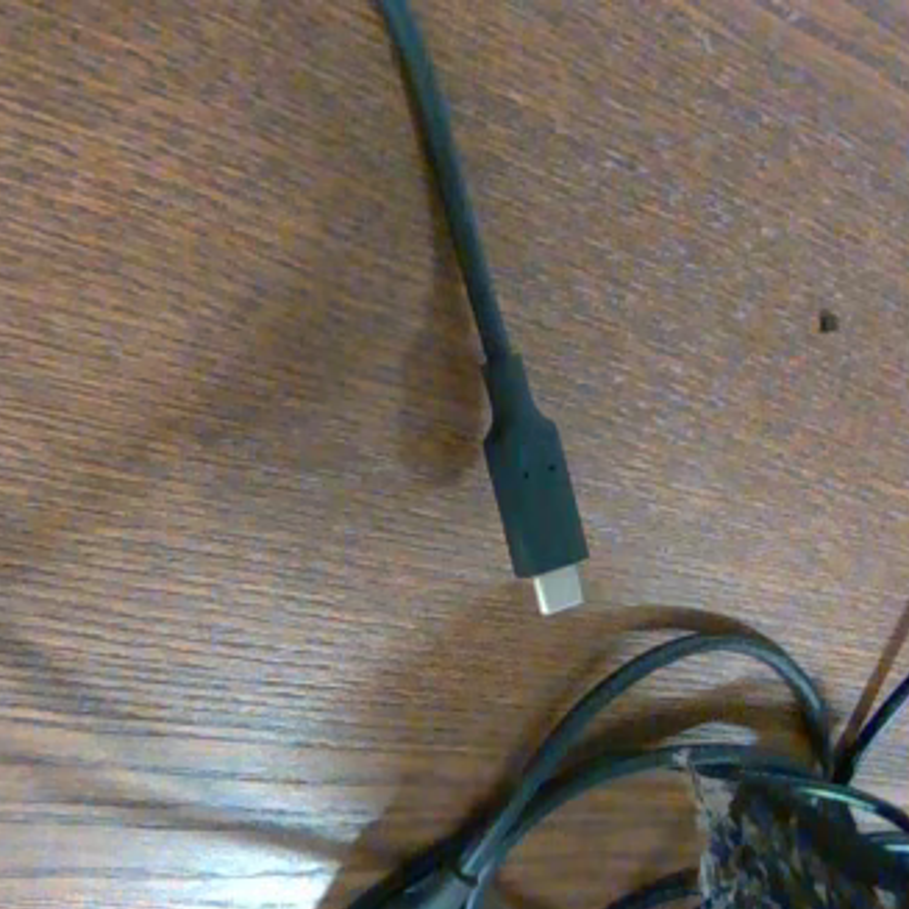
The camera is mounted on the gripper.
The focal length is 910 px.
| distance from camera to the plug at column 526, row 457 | 15 centimeters. |
